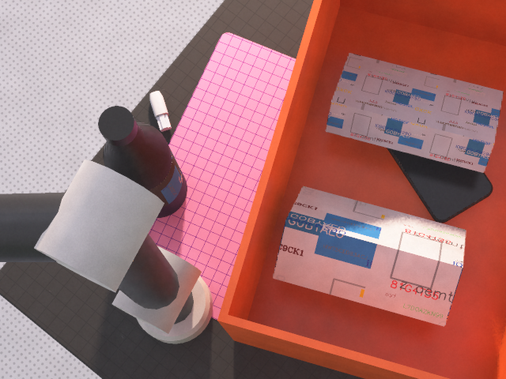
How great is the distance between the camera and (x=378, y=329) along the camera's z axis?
1043 mm

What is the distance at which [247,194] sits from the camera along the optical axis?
3.565 ft

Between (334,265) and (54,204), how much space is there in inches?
15.15

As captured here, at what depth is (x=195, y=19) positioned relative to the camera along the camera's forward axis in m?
2.119

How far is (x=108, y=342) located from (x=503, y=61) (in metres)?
0.499

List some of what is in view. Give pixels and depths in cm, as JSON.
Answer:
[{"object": "plug", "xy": [160, 110], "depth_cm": 110.0}]

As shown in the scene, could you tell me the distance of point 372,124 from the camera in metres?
1.026

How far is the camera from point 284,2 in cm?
113.6

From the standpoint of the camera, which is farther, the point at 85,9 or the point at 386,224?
the point at 85,9

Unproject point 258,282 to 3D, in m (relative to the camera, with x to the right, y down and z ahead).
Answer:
(0.005, 0.093, 1.060)

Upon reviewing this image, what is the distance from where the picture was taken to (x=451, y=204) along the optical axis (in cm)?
106.0

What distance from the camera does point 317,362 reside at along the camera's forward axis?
1015mm

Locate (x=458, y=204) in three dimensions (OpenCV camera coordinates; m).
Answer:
(0.207, 0.015, 1.059)

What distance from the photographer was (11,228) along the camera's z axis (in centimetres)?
64.9

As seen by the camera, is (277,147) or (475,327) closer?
(277,147)

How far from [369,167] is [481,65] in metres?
0.161

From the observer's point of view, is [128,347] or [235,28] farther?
[235,28]

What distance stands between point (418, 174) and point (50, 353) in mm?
1108
